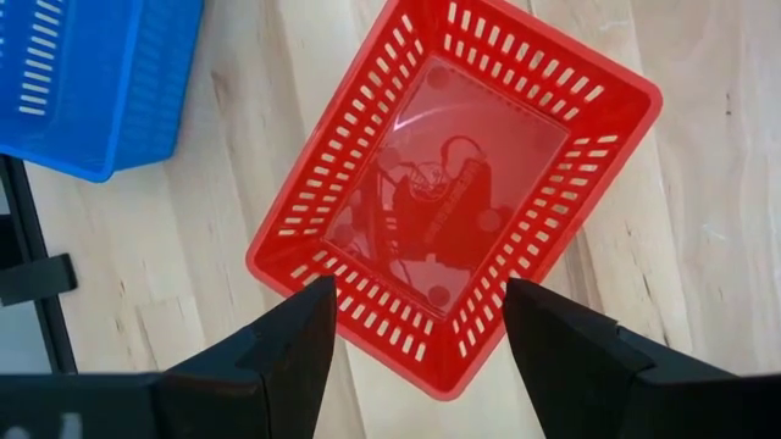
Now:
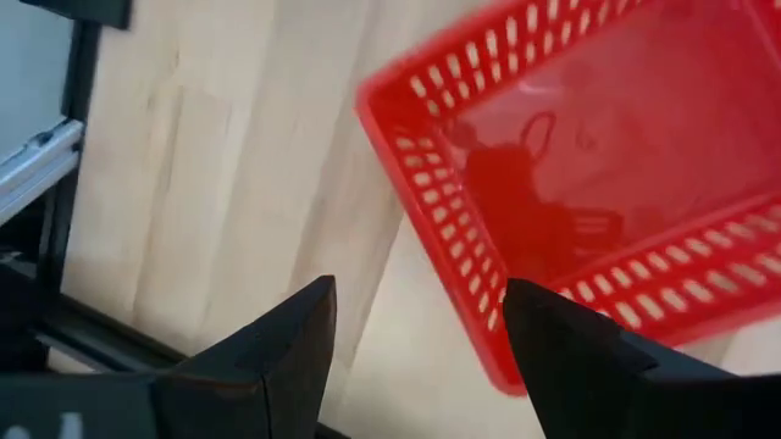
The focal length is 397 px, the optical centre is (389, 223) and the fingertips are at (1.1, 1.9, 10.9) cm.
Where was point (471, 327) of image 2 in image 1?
[401, 369]
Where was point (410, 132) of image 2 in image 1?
[301, 258]
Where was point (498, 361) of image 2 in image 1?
[428, 382]
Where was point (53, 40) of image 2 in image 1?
[25, 325]
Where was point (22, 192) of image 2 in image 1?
out of view
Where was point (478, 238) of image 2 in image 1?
[391, 297]
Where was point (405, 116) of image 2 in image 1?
[292, 251]
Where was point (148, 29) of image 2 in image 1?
[92, 279]
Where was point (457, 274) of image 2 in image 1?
[374, 339]
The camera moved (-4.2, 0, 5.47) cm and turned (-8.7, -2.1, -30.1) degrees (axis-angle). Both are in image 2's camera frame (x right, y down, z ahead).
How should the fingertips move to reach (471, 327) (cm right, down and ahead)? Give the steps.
Same point in image 1: (401, 369)
Lens distortion: small
Corrected for the turn = (401, 369) rotated by (8.7, 2.1, 30.1) degrees = (358, 297)
Shift in x = 358 − 471 = -113 px
Pixels from centre = 358 − 389 = -31 px
Depth = (focal length × move right − pixels from centre × move ahead) / shift = (397 × (-4.2) − (-31) × 5.47) / (-113) = (-1667.4 − (-169.57)) / (-113) = -1497.83 / (-113) = 13.3 cm
Right of the camera = (x − centre x) × depth / focal length = (471 − 389) × 13.3 / 397 = 2.7 cm
Down from the camera = (y − centre y) × depth / focal length = (327 − 223) × 13.3 / 397 = 3.5 cm
From the fingertips = (right, down, depth) − fingertips = (2.7, 3.5, 13.3) − (1.1, 1.9, 10.9) = (1.6, 1.6, 2.4) cm
Would closing now pinch that exact spot? no
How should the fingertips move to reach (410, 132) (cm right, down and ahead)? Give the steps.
Same point in image 1: (301, 258)
Lens distortion: small
Corrected for the turn = (301, 258) rotated by (8.7, 2.1, 30.1) degrees = (325, 155)
Shift in x = 325 − 410 = -85 px
Pixels from centre = 325 − 389 = -64 px
Depth = (focal length × move right − pixels from centre × move ahead) / shift = (397 × (-4.2) − (-64) × 5.47) / (-85) = (-1667.4 − (-350.08)) / (-85) = -1317.32 / (-85) = 15.5 cm
Right of the camera = (x − centre x) × depth / focal length = (410 − 389) × 15.5 / 397 = 0.8 cm
Down from the camera = (y − centre y) × depth / focal length = (132 − 223) × 15.5 / 397 = -3.6 cm
From the fingertips = (right, down, depth) − fingertips = (0.8, -3.6, 15.5) − (1.1, 1.9, 10.9) = (-0.3, -5.5, 4.6) cm
Would closing now pinch that exact spot? no
